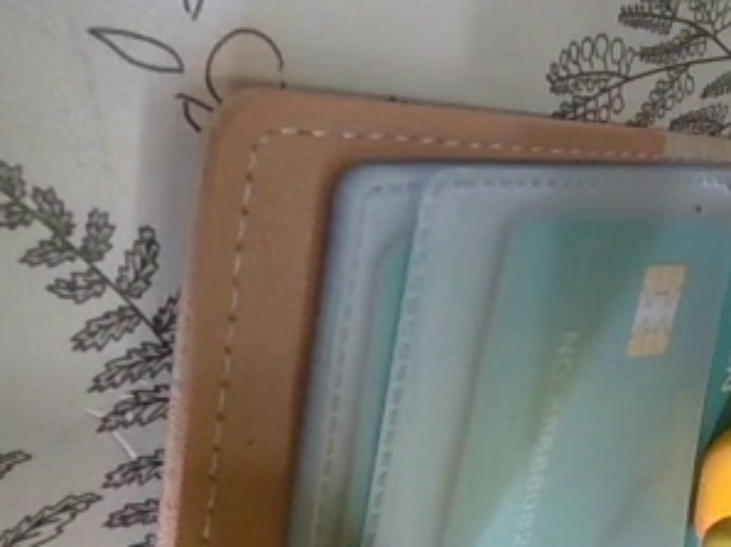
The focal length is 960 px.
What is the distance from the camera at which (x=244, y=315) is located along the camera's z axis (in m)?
0.083

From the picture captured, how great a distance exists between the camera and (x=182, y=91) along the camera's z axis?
3.05 inches

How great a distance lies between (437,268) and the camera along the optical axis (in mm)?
91

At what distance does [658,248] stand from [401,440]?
3.9 cm

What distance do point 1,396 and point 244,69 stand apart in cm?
3.3

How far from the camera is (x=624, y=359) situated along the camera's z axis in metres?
0.111

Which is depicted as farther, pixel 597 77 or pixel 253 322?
pixel 597 77

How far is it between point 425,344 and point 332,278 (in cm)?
1.3

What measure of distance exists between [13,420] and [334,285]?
0.029m

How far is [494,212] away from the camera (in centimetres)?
9.3

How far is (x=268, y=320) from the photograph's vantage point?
0.084m

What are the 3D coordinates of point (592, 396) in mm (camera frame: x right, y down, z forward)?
(26, 14, 109)

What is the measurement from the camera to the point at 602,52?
0.342ft

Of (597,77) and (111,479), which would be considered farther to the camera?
(597,77)

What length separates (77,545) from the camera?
8.3cm

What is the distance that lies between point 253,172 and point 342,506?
0.111 ft

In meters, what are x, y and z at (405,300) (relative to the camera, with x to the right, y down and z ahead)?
(0.004, 0.003, 0.090)

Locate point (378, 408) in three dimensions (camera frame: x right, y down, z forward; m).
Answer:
(0.001, 0.013, 0.091)

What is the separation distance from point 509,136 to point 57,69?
1.77 inches

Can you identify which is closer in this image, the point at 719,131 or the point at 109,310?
the point at 109,310

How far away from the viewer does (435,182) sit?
88 millimetres
